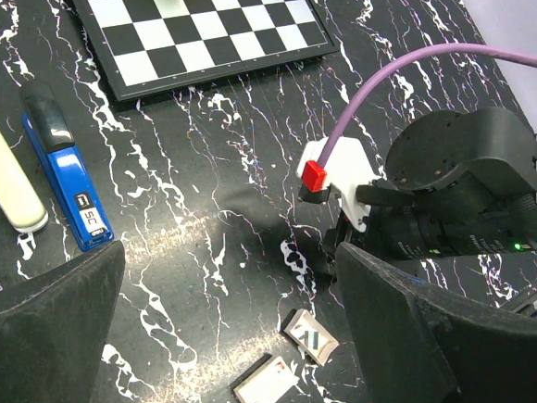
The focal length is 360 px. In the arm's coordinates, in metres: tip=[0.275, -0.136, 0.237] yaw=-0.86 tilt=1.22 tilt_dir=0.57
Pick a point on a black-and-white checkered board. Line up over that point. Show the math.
Black-and-white checkered board: at (159, 41)
Going straight down, the gripper lands at: (147, 294)
Error right in the picture ≈ -0.012 m (as if seen from straight overhead; perspective puts the point's pixel right of the landing spot)
Error up in the picture ≈ 0.271 m
Picture right, in the arm's axes = (cos(yaw), sin(yaw)) = (cos(-0.86), sin(-0.86)) = (0.652, -0.758)
Picture up, in the arm's axes = (-sin(yaw), cos(yaw)) = (0.758, 0.652)
Move = error right * picture right + error up * picture up = -0.012 * (0.652, -0.758) + 0.271 * (0.758, 0.652) = (0.198, 0.186) m
Goal = tip + move = (0.275, -0.136) + (0.198, 0.186) = (0.473, 0.050) m
Length of the move = sqrt(0.198^2 + 0.186^2) = 0.272 m
Lined up to begin with (within 0.02 m)? 0.272 >= 0.02, so no
